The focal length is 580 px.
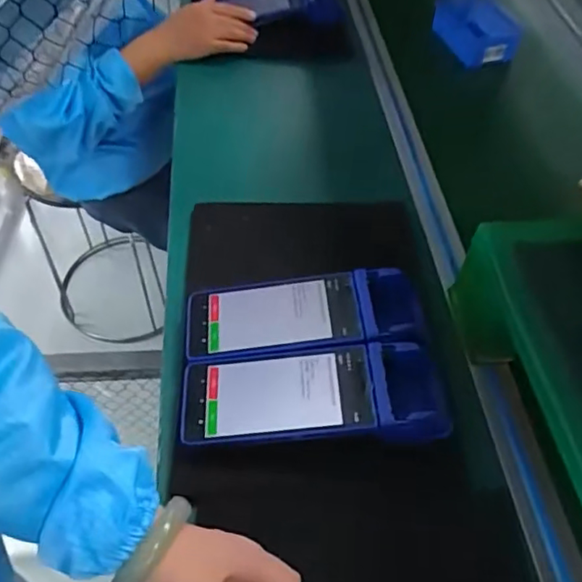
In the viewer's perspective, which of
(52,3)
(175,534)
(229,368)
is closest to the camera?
(52,3)

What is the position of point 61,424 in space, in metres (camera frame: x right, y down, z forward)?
(-0.141, 0.082, 0.353)

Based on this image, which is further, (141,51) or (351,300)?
(141,51)

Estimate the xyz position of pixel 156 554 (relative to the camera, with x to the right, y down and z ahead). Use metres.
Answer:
(-0.085, 0.167, 0.365)

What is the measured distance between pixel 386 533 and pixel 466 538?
0.204ft

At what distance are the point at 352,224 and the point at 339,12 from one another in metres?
0.403

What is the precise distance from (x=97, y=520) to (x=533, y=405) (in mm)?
416

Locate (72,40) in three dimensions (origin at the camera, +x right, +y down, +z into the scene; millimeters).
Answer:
(-134, -154, 353)

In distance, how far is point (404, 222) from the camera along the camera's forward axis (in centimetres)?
67.9

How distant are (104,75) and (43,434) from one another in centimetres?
63.9

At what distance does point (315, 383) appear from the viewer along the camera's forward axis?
1.667ft

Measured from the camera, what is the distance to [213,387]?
1.652ft

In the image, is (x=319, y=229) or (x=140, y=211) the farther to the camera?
(x=140, y=211)

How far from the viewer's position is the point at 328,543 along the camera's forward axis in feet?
1.538

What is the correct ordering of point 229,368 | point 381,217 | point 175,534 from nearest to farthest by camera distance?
point 175,534 → point 229,368 → point 381,217

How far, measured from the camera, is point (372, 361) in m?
0.503

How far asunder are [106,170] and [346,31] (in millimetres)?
462

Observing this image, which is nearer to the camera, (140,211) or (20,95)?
(20,95)

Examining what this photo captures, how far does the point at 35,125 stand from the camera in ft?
2.702

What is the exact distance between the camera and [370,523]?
1.546 ft

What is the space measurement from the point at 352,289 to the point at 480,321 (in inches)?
5.15

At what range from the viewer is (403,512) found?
0.472 m

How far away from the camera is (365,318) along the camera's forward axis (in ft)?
1.824
